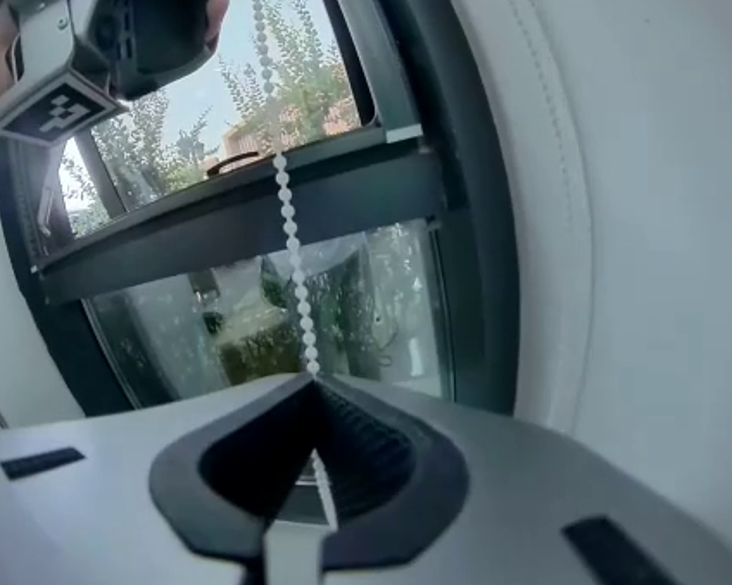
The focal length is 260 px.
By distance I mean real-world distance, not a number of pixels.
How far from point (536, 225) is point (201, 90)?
1.905ft

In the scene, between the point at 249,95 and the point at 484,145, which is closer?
the point at 484,145

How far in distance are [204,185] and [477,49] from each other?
0.28 m

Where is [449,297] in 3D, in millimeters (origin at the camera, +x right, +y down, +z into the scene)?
(107, 8, 337)

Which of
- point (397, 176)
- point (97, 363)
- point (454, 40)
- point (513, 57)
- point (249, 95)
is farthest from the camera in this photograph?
point (97, 363)

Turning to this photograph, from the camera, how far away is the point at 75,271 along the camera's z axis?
0.28 m

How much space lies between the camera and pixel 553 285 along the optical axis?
6.79 inches

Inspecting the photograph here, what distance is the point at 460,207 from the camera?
21.7 centimetres

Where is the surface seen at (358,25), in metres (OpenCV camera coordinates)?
(0.005, -0.239, 0.163)

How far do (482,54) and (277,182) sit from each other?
0.21 meters

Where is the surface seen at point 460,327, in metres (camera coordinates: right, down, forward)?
(0.113, 0.043, 0.317)

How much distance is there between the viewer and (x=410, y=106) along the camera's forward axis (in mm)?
194

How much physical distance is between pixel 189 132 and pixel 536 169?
22.91 inches

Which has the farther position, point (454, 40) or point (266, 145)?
point (266, 145)

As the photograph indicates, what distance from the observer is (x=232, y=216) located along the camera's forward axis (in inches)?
9.72

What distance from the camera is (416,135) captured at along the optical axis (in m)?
0.20

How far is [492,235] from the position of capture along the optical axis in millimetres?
201

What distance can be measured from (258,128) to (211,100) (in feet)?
0.39

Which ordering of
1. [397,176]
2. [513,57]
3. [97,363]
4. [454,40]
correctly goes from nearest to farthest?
1. [513,57]
2. [454,40]
3. [397,176]
4. [97,363]

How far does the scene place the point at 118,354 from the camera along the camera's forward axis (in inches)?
18.75

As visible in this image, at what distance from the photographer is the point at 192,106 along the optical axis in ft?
1.18

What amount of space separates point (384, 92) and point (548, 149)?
0.14m

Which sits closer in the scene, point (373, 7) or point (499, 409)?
point (373, 7)
